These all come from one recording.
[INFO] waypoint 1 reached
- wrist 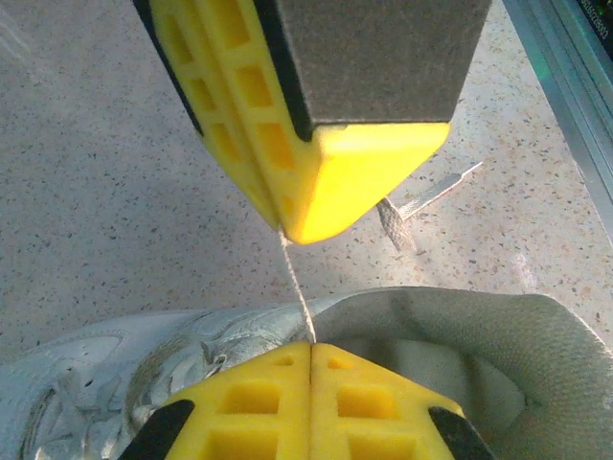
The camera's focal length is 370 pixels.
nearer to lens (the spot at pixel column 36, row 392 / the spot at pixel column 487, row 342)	The spot at pixel column 487, row 342.
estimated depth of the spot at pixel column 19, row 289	26.1 cm.
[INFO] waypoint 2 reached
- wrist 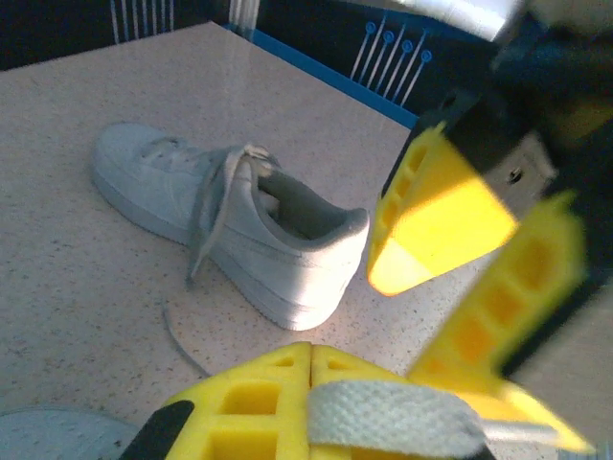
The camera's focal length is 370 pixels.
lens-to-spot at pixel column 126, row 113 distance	45.4 cm.
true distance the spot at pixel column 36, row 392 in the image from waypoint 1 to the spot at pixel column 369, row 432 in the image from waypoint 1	16.2 cm.
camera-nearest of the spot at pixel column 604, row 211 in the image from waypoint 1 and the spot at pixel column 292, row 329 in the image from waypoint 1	The spot at pixel column 292, row 329 in the image from waypoint 1.
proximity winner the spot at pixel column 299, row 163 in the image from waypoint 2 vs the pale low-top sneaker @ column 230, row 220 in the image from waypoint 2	The pale low-top sneaker @ column 230, row 220 in the image from waypoint 2.
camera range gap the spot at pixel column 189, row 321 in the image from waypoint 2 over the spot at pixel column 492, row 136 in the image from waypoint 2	17.6 cm.
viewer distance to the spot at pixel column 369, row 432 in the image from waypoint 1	5.8 cm.
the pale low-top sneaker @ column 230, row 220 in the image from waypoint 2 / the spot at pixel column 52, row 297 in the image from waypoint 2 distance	15.0 cm.
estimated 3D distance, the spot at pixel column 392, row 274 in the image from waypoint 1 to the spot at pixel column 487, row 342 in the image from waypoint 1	11.2 cm.
